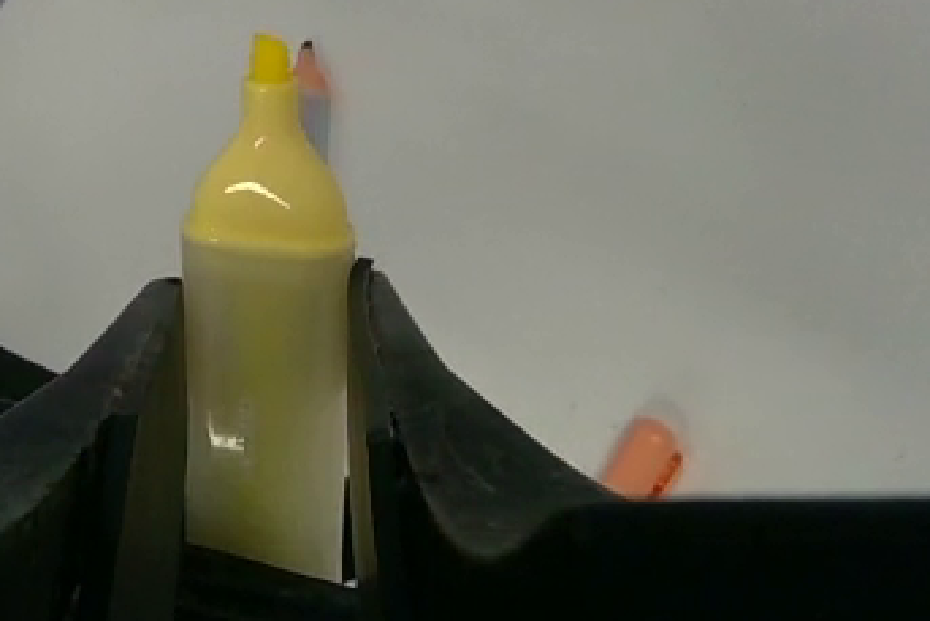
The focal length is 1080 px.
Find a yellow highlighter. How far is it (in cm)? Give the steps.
Pixel: (264, 229)
Edge pixels: (256, 557), (276, 39)
Size in the image = sqrt((276 - 256)^2 + (557 - 39)^2) = 518 px
Real size ≈ 7.6 cm
Depth = focal length * real size / size in the image = 1080 * 7.6 / 518 = 15.8 cm
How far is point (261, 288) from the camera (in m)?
0.145
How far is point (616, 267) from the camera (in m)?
0.365
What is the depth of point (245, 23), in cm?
50.8
